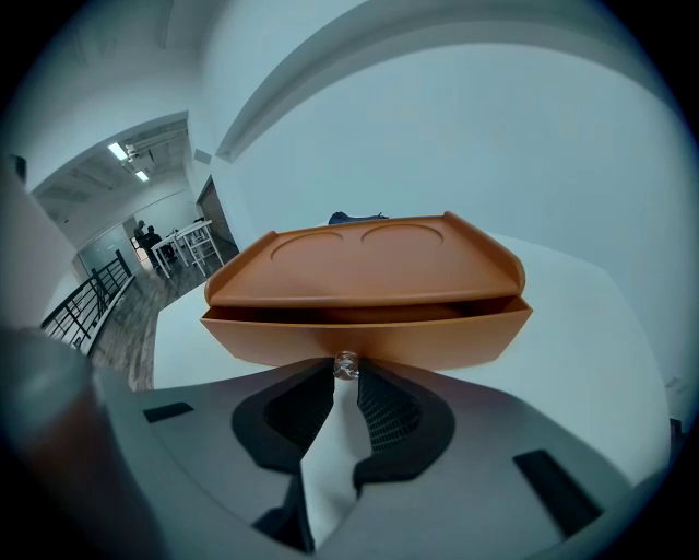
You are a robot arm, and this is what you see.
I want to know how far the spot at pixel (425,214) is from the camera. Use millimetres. 620 millimetres
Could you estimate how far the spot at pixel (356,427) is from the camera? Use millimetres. 94 millimetres
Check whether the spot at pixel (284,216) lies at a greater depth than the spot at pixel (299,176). yes
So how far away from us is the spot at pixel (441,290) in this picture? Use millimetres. 99 millimetres
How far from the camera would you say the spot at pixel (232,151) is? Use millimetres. 1310 millimetres
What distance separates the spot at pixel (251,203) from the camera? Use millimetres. 1593 millimetres
